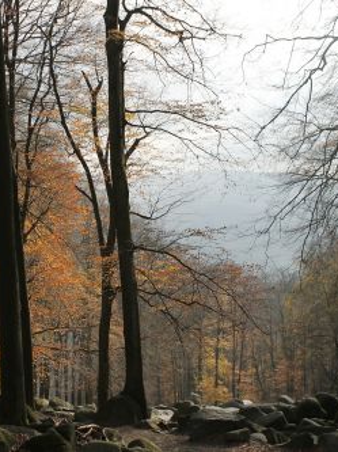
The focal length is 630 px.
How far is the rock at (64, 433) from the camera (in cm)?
838.3
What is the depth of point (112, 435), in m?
9.863
